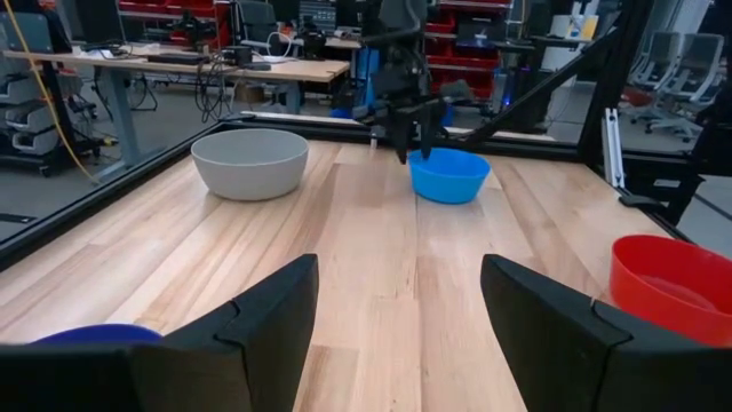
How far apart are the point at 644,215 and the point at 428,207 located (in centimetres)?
33.3

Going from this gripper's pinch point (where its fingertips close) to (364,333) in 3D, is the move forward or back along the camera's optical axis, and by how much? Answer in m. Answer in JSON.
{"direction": "forward", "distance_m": 0.192}

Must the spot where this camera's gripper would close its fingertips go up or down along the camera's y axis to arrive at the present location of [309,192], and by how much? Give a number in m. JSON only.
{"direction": "up", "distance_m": 0.043}

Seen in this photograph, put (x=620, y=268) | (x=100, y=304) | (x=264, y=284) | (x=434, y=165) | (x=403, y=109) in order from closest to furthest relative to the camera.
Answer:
(x=264, y=284), (x=100, y=304), (x=620, y=268), (x=403, y=109), (x=434, y=165)

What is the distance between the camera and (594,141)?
722 mm

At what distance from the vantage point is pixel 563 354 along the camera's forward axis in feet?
0.229

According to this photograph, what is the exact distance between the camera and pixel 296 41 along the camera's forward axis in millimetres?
2947

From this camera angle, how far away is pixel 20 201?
2261 millimetres

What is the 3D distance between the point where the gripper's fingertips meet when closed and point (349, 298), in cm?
23.8

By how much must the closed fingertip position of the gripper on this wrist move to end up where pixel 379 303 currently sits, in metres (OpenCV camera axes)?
(-0.001, 0.066, 0.225)

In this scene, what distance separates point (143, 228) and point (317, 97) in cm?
256.2

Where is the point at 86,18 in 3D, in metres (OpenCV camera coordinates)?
(-1.833, -1.236, 2.373)

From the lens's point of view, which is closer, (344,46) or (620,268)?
(620,268)

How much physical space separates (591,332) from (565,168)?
0.738 meters

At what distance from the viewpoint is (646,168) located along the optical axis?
0.730 m

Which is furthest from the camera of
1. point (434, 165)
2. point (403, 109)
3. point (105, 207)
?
point (434, 165)

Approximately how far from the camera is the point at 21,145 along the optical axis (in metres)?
2.597

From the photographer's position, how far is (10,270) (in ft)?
1.086

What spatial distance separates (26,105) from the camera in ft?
8.318

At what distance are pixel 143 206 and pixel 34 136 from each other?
302.2 cm

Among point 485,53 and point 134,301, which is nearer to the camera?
point 134,301

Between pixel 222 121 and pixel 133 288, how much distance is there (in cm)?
53.8

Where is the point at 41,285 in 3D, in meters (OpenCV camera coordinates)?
(-0.284, 0.066, 0.318)

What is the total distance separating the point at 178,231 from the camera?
0.411 metres

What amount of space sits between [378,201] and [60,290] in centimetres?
35.3

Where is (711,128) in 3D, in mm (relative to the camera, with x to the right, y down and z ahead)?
(659, -156, 705)

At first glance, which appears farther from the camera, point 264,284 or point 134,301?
point 134,301
